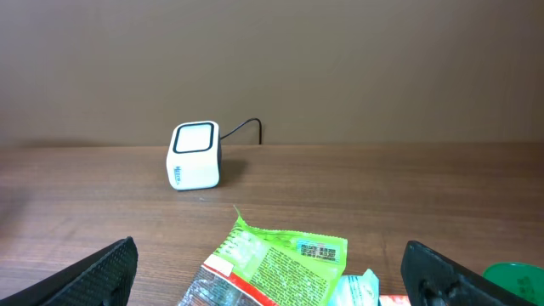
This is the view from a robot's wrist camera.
the packet at <270, 267> distance from fingertips - 6.6 in.
the barcode at <316, 252> lateral side vs the fingertips - Right.
fingertip approach offset of the barcode at <316, 252> - 4.6 in.
